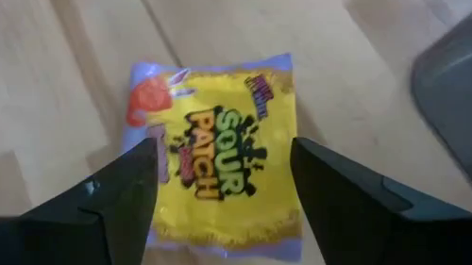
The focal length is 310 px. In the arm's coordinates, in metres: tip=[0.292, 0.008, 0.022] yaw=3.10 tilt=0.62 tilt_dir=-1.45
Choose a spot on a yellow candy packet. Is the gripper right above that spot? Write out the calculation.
Yellow candy packet: at (220, 160)
Where the gripper would land: (235, 156)
Gap right in the picture ~ -0.006 m
Gap up in the picture ~ -0.001 m
Picture right, in the arm's axes = (cos(yaw), sin(yaw)) = (cos(3.10), sin(3.10)) = (-0.999, 0.042)
Picture up, in the arm's axes = (-sin(yaw), cos(yaw)) = (-0.042, -0.999)
Move = gap right * picture right + gap up * picture up = -0.006 * (-0.999, 0.042) + (-0.001) * (-0.042, -0.999) = (0.006, 0.001) m
Target = tip + move = (0.292, 0.008) + (0.006, 0.001) = (0.298, 0.009) m
Length of the move = sqrt(0.006**2 + 0.001**2) = 0.006 m
Lined up (within 0.02 m)? 0.006 < 0.02, so yes
